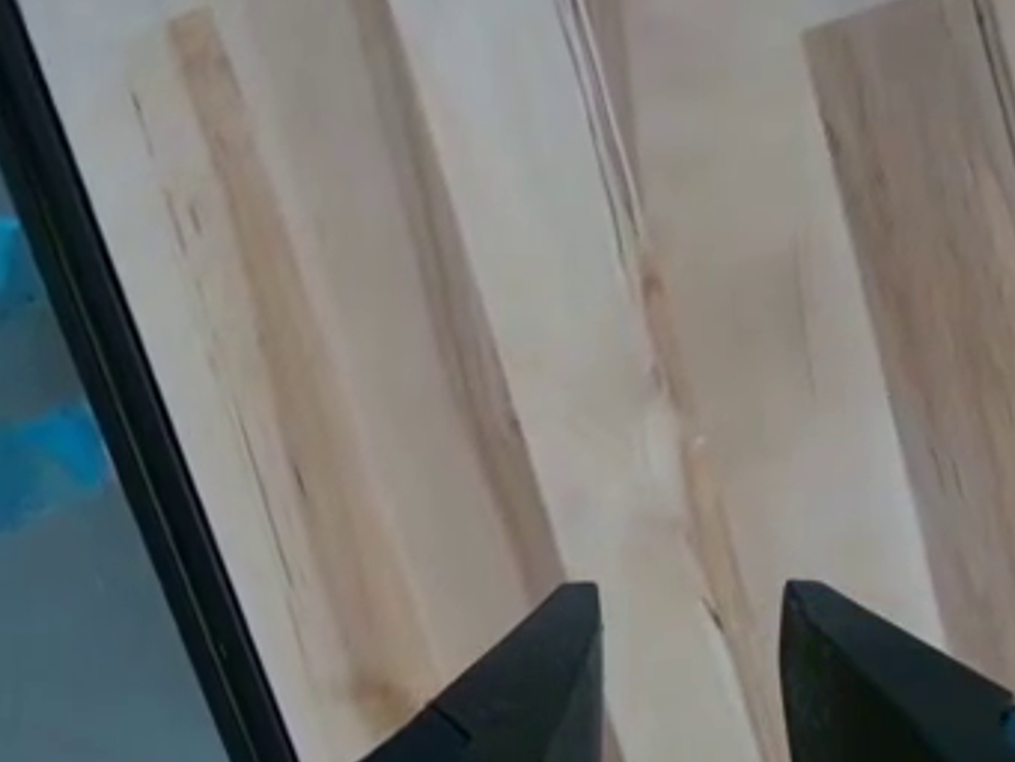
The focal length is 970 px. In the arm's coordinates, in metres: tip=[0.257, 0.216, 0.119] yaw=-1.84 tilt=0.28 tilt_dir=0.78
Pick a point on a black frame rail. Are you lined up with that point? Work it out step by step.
Black frame rail: pixel (123, 367)
Where the gripper would land: (789, 420)
Gap right in the picture ~ -0.177 m
Gap up in the picture ~ 0.008 m
Picture right, in the arm's axes = (cos(yaw), sin(yaw)) = (cos(-1.84), sin(-1.84)) = (-0.266, -0.964)
Picture up, in the arm's axes = (-sin(yaw), cos(yaw)) = (0.964, -0.266)
Move = gap right * picture right + gap up * picture up = -0.177 * (-0.266, -0.964) + 0.008 * (0.964, -0.266) = (0.055, 0.168) m
New position = tip + move = (0.257, 0.216) + (0.055, 0.168) = (0.312, 0.384) m
Distance to move = sqrt(0.055**2 + 0.168**2) = 0.177 m
Lined up (within 0.02 m)? 0.177 >= 0.02, so no
